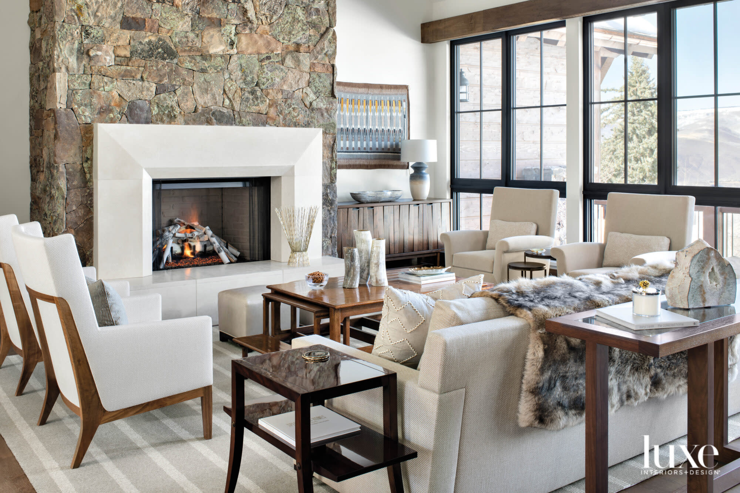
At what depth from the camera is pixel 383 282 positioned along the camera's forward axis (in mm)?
3979

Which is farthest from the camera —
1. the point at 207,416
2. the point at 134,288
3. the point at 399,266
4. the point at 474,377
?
the point at 399,266

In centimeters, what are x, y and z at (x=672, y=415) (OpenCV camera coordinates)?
(125, 70, 273)

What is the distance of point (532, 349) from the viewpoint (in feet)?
7.10

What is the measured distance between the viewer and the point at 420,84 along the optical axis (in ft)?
25.3

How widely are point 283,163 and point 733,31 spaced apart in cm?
382

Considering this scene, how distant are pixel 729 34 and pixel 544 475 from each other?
14.8 feet

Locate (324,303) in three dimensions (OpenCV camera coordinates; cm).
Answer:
(-25, 31, 356)

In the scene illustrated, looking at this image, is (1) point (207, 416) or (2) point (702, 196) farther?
(2) point (702, 196)

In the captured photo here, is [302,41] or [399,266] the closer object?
[302,41]

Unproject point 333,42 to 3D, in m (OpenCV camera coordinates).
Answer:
(-0.33, -1.86, 6.02)

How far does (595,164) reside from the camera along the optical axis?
6.36 meters

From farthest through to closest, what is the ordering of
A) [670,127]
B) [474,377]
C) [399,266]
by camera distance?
1. [399,266]
2. [670,127]
3. [474,377]

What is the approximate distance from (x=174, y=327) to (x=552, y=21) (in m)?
5.25

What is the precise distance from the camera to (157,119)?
5.12 m

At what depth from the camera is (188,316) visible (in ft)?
16.8

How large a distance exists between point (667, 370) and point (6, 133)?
4.93m

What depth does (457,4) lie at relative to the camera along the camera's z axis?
734cm

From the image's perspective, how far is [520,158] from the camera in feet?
23.2

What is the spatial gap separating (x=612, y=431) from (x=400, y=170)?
5.37m

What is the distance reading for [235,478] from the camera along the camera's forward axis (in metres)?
2.31

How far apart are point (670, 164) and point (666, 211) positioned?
86cm

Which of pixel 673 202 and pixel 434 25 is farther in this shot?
pixel 434 25
